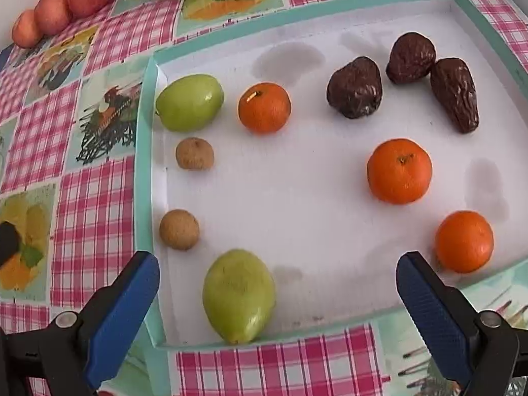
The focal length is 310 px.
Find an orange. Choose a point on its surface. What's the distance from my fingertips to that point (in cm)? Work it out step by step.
Where the fingertips would meet: pixel (278, 254), depth ≈ 12.9 cm
Orange: pixel (399, 167), depth ≈ 15.7 cm
Ahead = object depth - fingertip depth = 15.7 - 12.9 = 2.8 cm
Right of the fingertips ≈ 6.5 cm
Down from the fingertips ≈ -3.8 cm
Distance = √(ahead² + right² + down²) = √(2.8² + 6.5² + (-3.8)²) = 8.0 cm
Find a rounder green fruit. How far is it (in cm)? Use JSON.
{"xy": [239, 286], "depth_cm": 14.1}
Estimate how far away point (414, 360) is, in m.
0.14
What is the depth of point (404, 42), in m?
0.20
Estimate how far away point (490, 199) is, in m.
0.17
